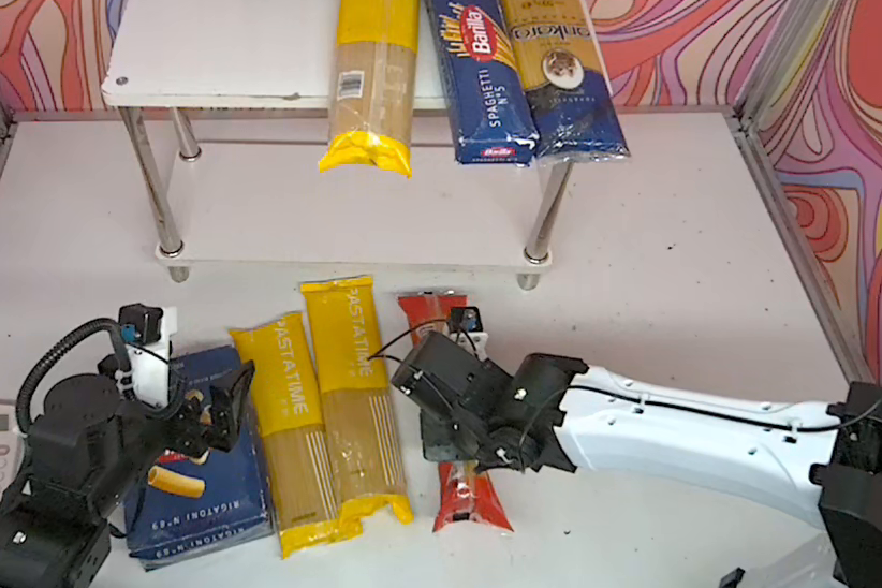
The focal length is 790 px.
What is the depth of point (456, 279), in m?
1.04
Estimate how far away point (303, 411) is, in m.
0.90
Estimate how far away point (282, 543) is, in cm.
81.5
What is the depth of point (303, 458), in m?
0.87
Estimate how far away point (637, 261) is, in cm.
106.6
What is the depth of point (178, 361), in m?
0.88
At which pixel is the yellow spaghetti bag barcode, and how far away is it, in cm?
(372, 114), 70.9 cm
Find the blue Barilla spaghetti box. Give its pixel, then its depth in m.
(494, 122), 0.690 m
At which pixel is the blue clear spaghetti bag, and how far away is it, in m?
(575, 118), 0.706 m
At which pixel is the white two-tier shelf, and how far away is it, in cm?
(232, 177), 110.8 cm
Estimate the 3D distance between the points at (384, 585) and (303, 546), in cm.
9.2
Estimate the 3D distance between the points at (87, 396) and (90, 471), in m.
0.06
